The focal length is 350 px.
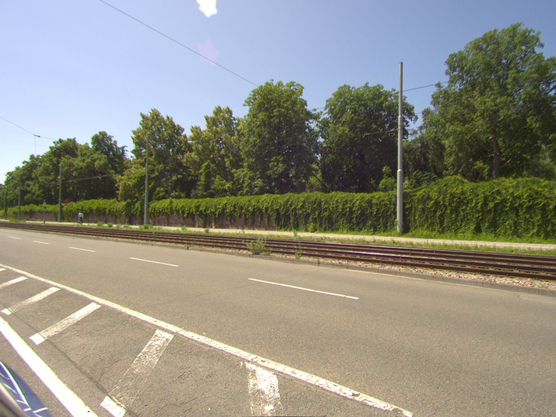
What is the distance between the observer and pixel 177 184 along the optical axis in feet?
147

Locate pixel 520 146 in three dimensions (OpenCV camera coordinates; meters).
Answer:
(19.41, -4.86, 27.21)

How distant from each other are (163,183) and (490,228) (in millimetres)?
36839

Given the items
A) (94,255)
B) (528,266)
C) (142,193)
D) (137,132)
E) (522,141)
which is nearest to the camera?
(528,266)

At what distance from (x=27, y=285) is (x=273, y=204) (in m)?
21.5

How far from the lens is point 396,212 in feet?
70.4

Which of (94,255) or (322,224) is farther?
(322,224)

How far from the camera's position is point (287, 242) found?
1944 centimetres

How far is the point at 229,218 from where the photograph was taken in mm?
32355

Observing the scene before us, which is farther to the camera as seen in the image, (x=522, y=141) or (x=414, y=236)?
(x=522, y=141)

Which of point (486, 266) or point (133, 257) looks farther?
point (133, 257)

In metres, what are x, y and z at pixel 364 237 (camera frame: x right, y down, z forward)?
(5.36, 1.74, 21.31)

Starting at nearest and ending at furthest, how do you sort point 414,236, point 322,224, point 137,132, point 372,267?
1. point 372,267
2. point 414,236
3. point 322,224
4. point 137,132

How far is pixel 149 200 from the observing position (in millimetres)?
43273

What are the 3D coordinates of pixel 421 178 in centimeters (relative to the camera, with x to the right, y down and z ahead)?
(1659, -338, 3967)

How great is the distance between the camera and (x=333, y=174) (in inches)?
1227

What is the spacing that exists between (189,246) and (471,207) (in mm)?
15129

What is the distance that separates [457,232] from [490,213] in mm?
1895

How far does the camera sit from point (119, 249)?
15660 mm

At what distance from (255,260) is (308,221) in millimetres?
14368

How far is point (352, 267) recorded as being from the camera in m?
9.72

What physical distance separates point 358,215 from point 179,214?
2194 centimetres

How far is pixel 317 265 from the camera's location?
1046cm
